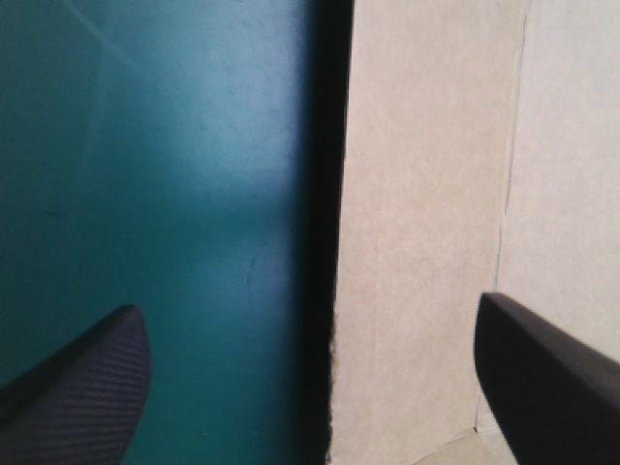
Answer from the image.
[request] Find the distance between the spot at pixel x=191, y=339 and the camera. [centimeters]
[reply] roughly 19.9 centimeters
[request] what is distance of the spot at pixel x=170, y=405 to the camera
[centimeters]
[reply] roughly 20.0 centimeters
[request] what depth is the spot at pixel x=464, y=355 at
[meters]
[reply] roughly 0.241 meters
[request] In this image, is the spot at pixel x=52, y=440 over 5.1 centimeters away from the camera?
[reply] yes
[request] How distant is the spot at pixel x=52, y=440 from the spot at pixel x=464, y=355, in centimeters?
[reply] roughly 20.5 centimeters
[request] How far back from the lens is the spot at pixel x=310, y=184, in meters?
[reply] roughly 0.206 meters
